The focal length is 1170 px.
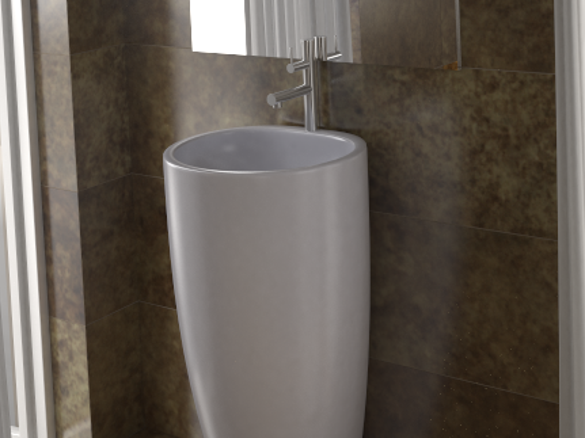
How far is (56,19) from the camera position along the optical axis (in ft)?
9.86

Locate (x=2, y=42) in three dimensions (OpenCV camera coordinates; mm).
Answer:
(-767, -457, 3078)

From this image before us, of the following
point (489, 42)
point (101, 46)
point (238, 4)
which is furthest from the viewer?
point (101, 46)

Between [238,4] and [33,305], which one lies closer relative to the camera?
[238,4]

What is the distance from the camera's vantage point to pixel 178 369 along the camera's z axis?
3.35 metres

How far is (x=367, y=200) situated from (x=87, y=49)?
894mm

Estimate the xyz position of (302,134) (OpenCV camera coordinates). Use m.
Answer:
(0.02, -0.20, 2.82)

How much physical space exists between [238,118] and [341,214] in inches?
21.7

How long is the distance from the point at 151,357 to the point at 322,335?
0.91 meters

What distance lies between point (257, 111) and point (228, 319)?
0.60 meters

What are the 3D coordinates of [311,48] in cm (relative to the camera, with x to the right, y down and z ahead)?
(4, -40, 276)

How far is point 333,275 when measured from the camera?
2586 mm

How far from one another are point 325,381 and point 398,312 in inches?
11.7

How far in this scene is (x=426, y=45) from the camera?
2607 mm

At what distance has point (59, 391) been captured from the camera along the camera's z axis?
3345 mm

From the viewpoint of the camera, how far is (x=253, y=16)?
2.87 meters

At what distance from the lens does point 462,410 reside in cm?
283

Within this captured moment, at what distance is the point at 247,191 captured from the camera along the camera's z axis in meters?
2.48

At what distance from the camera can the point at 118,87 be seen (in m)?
3.18

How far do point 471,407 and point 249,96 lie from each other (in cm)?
89

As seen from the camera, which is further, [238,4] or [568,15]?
[238,4]

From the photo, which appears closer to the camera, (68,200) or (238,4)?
(238,4)

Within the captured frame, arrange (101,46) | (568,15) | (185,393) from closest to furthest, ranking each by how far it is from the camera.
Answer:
(568,15) → (101,46) → (185,393)
